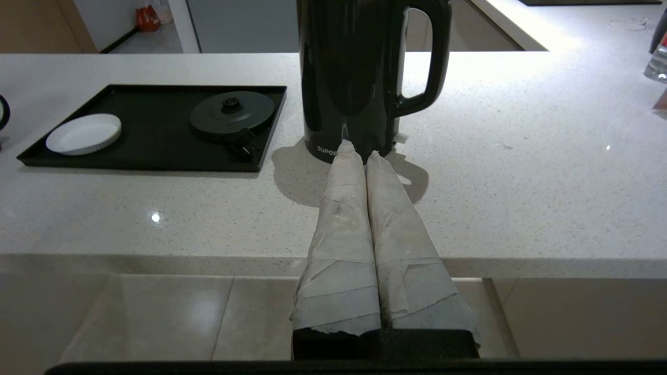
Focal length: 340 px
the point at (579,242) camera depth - 367 mm
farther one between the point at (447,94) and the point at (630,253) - the point at (447,94)
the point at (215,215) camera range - 405 mm
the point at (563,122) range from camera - 544 mm
